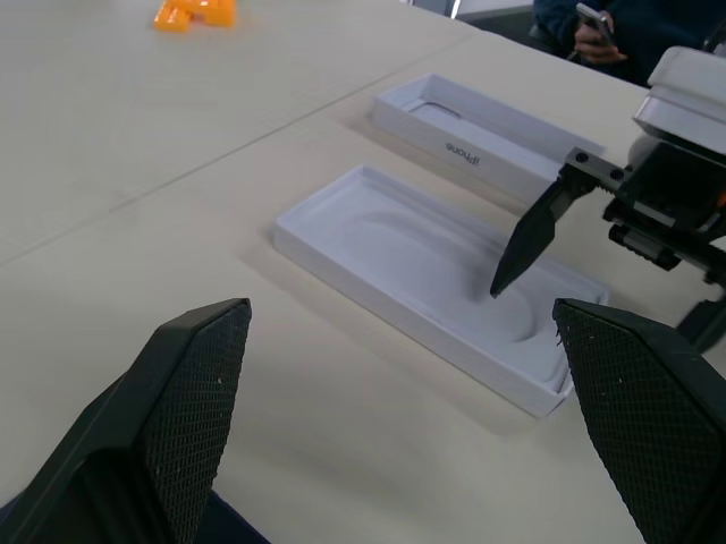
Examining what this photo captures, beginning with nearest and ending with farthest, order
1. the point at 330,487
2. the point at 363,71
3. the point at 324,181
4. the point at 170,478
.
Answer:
the point at 170,478, the point at 330,487, the point at 324,181, the point at 363,71

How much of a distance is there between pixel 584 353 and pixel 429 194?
0.674ft

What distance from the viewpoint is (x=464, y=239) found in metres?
0.270

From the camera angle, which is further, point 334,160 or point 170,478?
point 334,160

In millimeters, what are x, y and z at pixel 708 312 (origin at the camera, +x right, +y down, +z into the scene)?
(155, 17, 199)

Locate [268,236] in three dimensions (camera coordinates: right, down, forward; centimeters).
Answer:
(-5.3, -2.2, 24.8)

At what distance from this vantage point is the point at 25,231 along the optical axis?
0.221m

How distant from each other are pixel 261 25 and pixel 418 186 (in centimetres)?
29.2

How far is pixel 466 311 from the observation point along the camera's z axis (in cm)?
23.2

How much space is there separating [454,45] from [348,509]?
0.529 metres

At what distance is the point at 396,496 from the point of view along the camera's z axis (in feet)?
0.534

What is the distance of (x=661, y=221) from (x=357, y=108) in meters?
0.254

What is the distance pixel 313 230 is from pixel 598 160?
15.5 centimetres

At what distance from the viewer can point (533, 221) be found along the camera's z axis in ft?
0.781

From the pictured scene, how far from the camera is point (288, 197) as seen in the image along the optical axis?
0.897 feet

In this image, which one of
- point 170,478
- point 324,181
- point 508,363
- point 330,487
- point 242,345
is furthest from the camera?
point 324,181

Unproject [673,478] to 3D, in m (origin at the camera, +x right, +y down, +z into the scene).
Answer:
(0.045, 0.030, 0.064)

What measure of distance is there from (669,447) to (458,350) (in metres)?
0.141

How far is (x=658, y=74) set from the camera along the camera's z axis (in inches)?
6.03

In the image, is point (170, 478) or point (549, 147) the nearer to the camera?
point (170, 478)

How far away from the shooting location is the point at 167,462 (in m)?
0.062

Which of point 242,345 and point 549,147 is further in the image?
point 549,147

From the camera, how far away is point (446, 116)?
39.4 centimetres
